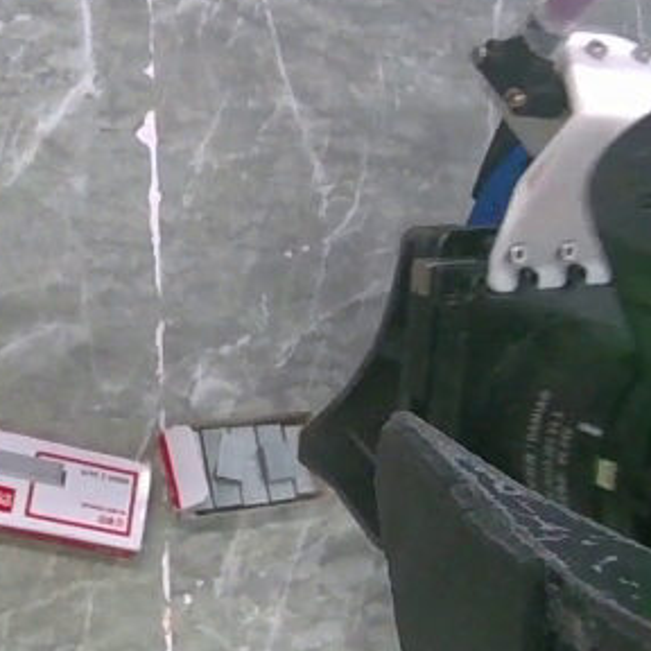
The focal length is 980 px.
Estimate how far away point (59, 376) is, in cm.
42.2
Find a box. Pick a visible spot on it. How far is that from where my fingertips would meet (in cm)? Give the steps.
Where the fingertips would meet: pixel (140, 430), depth: about 14.9 cm
Box: pixel (59, 491), depth: about 38.7 cm
Forward = object depth - fingertip depth = 38.7 - 14.9 = 23.8 cm
Right of the fingertips: about -4.2 cm
Down from the fingertips: about 5.2 cm
Total distance = sqrt(forward^2 + right^2 + down^2) = sqrt(23.8^2 + (-4.2)^2 + 5.2^2) = 24.7 cm
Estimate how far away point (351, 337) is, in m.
0.48
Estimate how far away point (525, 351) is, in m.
0.26
